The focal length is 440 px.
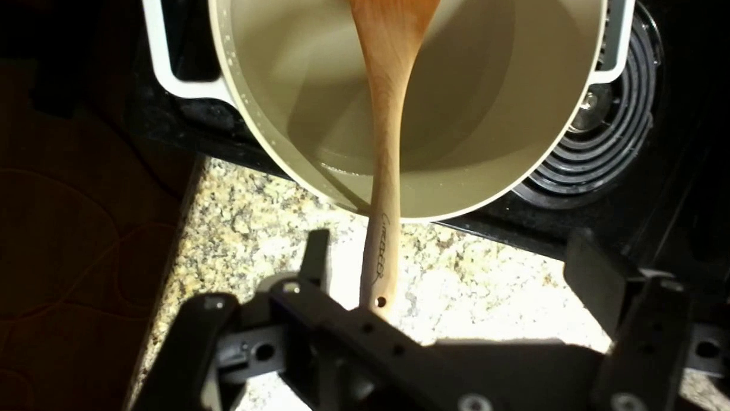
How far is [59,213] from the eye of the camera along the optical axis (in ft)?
3.628

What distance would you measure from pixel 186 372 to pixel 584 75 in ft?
1.006

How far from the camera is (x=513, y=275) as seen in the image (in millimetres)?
552

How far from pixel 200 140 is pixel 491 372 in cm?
30.2

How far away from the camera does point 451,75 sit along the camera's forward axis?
372mm

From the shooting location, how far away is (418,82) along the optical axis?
1.223ft

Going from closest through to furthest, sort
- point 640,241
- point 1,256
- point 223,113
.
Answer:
point 223,113, point 640,241, point 1,256

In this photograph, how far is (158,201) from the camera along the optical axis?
3.810 ft

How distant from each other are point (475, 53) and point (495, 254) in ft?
0.860

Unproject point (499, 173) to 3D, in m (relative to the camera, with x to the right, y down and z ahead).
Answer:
(0.098, -0.023, 0.317)

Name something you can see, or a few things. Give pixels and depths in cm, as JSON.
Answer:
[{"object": "wooden spoon", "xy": [386, 119], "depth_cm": 23.8}]

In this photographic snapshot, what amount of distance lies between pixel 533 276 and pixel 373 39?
1.344 feet

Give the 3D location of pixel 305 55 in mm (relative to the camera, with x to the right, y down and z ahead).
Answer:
(-44, -112, 324)

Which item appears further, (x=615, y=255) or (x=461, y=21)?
(x=461, y=21)

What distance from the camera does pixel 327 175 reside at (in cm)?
30.0

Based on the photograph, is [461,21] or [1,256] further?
[1,256]

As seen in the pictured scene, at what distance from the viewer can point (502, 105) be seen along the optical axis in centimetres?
35.7

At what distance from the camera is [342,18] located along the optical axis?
329 millimetres
